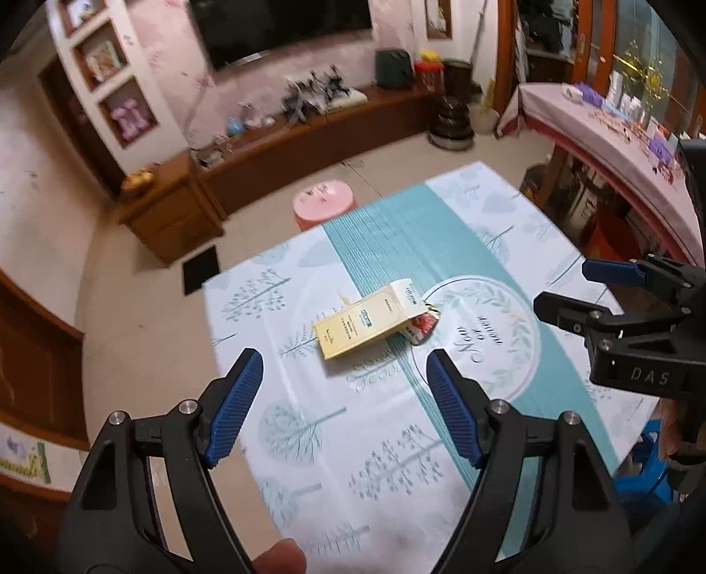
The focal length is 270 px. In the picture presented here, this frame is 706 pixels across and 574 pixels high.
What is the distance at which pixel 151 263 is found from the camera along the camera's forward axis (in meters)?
1.67

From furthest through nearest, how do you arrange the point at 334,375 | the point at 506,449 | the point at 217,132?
the point at 217,132
the point at 334,375
the point at 506,449

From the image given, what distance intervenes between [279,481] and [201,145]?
2110mm

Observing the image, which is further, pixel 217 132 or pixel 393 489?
pixel 217 132

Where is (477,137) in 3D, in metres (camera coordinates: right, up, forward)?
(1.144, 1.234, 1.901)

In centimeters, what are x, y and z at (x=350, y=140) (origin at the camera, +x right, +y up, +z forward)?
(3.7, 96.7, 170.6)

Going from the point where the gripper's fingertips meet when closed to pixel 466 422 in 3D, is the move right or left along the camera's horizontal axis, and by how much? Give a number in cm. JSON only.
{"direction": "right", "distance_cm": 4.2}

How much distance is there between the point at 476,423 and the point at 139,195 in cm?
185.5

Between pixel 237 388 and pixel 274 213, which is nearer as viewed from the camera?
pixel 237 388

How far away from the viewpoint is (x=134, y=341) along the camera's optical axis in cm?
133.0

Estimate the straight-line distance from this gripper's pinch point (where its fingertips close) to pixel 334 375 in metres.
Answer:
0.28

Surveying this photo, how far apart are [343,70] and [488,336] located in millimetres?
2159

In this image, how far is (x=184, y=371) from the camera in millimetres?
1171

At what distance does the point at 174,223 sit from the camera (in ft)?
4.68

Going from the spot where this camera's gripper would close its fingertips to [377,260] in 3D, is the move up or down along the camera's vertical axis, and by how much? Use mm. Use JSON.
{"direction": "up", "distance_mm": 69}

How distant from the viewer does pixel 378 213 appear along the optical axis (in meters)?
0.54

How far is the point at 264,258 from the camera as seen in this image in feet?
1.73

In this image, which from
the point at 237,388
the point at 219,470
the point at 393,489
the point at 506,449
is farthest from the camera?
the point at 219,470

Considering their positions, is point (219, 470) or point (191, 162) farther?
point (191, 162)

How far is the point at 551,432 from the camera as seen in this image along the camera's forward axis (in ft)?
0.20

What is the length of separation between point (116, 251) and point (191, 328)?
1.59 m

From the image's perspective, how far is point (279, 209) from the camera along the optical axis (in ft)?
5.49

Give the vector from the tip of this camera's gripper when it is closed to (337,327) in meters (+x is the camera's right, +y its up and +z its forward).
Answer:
(-0.011, -0.031, 0.243)

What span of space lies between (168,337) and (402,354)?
1.45 m

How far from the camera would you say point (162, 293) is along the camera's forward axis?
1484 millimetres

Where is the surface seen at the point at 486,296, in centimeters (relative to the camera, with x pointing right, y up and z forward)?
(23.7, -2.8, 41.1)

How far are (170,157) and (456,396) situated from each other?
2.09m
